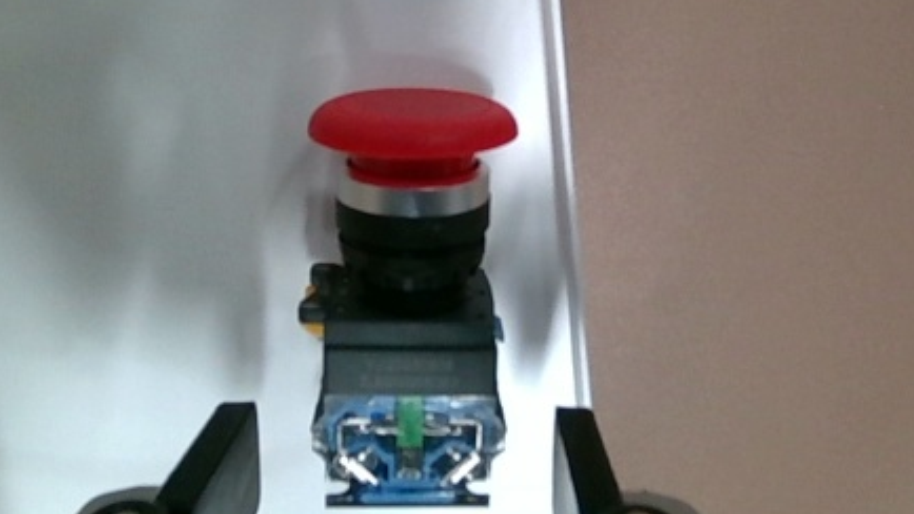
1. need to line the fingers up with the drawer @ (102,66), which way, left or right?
Left
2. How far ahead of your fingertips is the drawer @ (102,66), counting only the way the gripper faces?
0.7 inches
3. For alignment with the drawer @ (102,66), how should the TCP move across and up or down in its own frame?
2.6 inches left, 3.0 inches up
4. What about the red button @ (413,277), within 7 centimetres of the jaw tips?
Yes
